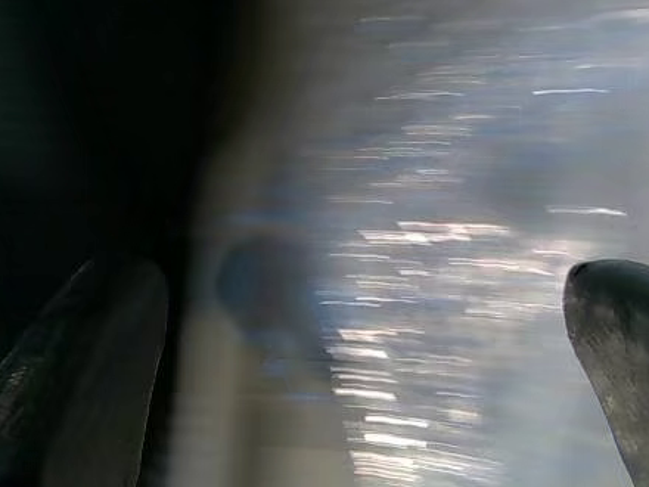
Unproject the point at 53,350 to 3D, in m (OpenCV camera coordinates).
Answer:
(-0.030, 0.012, 0.066)

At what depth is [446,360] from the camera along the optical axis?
0.15 m

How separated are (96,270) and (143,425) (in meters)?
0.02

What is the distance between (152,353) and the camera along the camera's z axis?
9.0 centimetres

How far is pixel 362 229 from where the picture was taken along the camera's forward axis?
0.16 m

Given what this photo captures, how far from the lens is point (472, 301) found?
0.494 ft

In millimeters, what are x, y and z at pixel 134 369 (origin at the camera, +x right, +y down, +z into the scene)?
(-26, 17, 80)

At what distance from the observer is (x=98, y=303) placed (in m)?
0.08

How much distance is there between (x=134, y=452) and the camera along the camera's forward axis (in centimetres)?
8.2

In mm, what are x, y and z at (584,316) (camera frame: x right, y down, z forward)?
(41, 12, 96)

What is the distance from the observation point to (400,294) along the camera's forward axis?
16.0 centimetres

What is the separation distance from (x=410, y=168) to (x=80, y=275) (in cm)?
10.0

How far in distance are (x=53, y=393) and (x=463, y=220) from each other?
11.3cm

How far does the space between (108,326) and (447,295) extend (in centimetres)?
10.0

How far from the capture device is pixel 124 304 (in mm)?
78

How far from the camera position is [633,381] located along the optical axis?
0.273 ft
